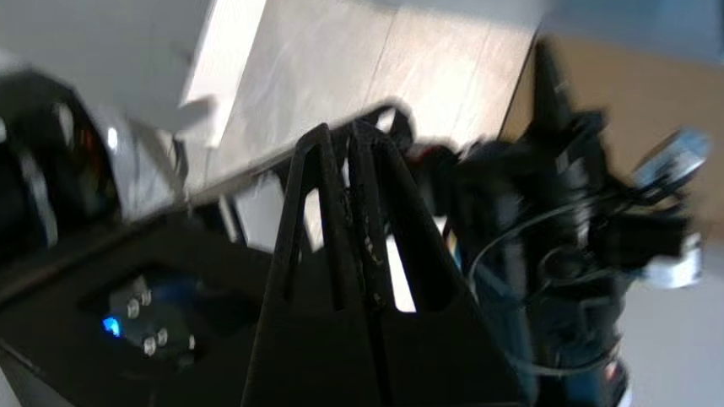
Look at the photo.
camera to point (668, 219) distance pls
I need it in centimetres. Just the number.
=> 42.6
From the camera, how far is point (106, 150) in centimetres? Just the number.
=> 71.0
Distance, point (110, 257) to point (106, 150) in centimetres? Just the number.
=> 36.7
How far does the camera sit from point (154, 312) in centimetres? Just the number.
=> 44.1
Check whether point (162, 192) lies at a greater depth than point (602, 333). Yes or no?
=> yes
